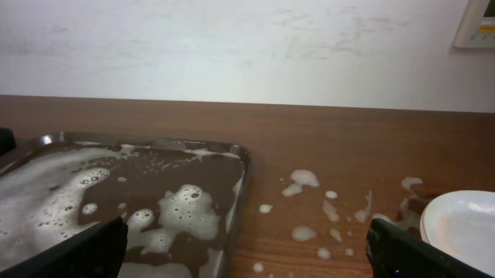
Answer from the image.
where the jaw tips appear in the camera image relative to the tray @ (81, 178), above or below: Below.
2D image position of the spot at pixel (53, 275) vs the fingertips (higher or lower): Lower.
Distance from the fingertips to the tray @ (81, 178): 37.3 cm.
